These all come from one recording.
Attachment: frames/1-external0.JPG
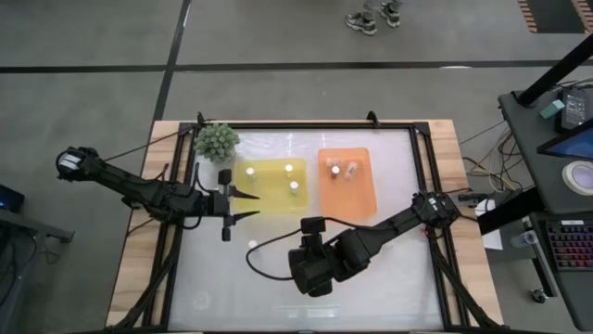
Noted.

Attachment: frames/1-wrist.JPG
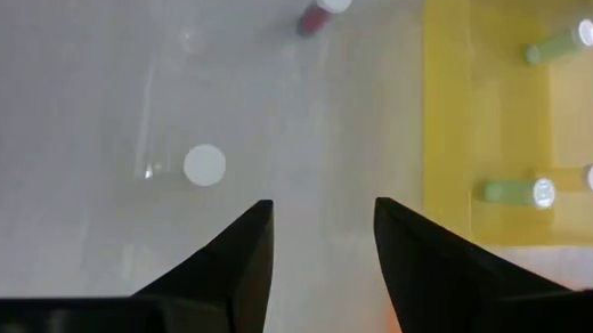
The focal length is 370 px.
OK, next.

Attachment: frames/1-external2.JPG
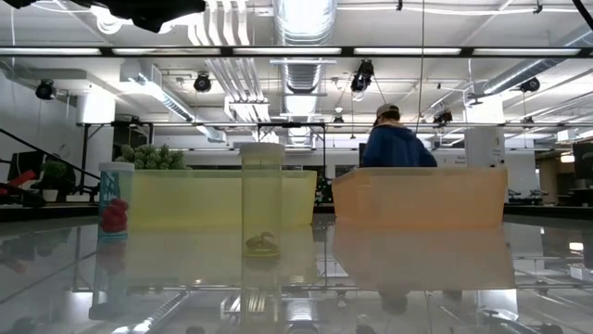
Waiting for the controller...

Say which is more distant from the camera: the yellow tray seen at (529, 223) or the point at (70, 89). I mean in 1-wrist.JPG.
the yellow tray seen at (529, 223)
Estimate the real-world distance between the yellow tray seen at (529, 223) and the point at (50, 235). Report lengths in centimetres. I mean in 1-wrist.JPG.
42.8 centimetres
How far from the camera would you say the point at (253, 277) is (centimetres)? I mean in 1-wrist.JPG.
7.5 centimetres
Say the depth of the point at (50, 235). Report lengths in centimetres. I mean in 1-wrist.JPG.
26.5 centimetres
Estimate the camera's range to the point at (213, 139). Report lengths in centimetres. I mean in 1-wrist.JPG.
29.8 centimetres
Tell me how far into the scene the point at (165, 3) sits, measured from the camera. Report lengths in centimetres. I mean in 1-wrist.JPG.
29.4 centimetres
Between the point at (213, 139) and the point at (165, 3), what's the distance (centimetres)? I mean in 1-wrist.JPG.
11.6 centimetres
